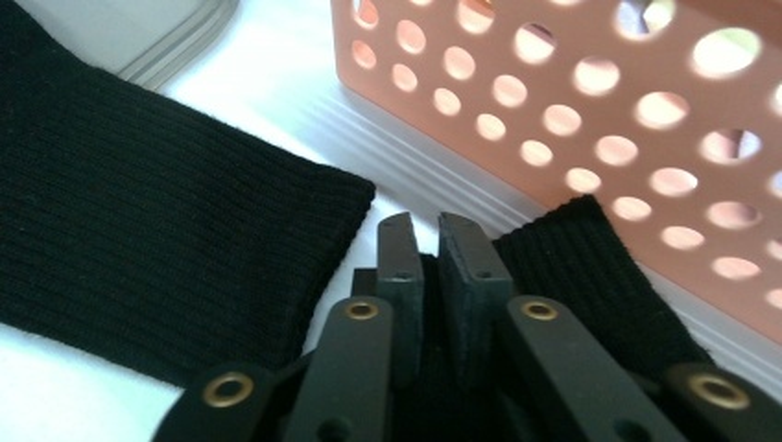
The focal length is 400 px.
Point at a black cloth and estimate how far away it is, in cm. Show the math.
Position in the image: (177, 231)
Edges: (66, 341), (185, 108)
Apparent span = √((185 - 66)² + (341 - 108)²) = 262 px
Actual span ≈ 7.2 cm
Distance from the camera = focal length × actual span / apparent span = 400 × 7.2 / 262 = 11.0 cm
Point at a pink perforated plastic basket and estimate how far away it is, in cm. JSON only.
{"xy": [607, 98], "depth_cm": 8.8}
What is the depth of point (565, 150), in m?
0.107
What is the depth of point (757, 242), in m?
0.095
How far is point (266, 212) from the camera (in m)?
0.118
